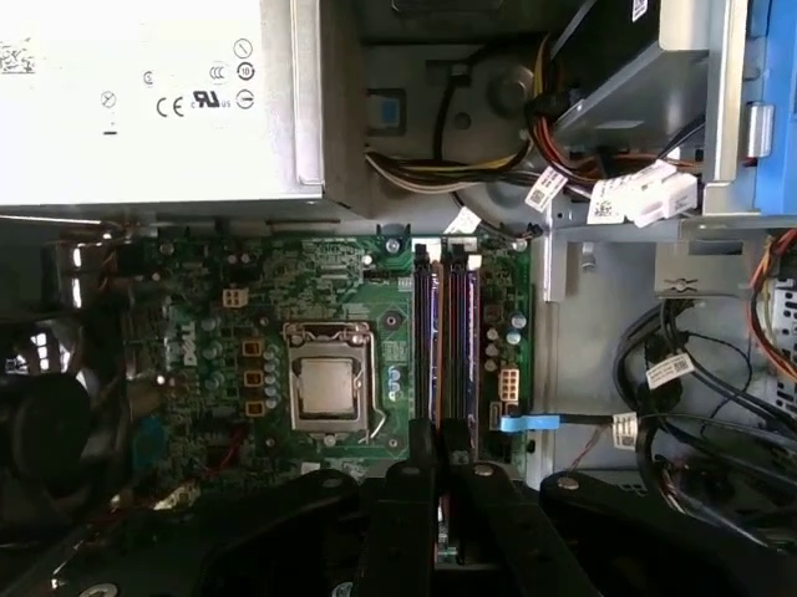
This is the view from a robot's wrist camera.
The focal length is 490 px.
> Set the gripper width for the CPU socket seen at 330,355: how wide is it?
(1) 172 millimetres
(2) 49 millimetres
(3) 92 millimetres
2
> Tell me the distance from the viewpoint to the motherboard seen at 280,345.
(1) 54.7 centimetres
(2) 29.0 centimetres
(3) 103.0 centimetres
2
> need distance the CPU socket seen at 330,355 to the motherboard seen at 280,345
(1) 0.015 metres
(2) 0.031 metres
2
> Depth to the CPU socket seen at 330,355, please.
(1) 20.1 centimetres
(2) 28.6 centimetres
2
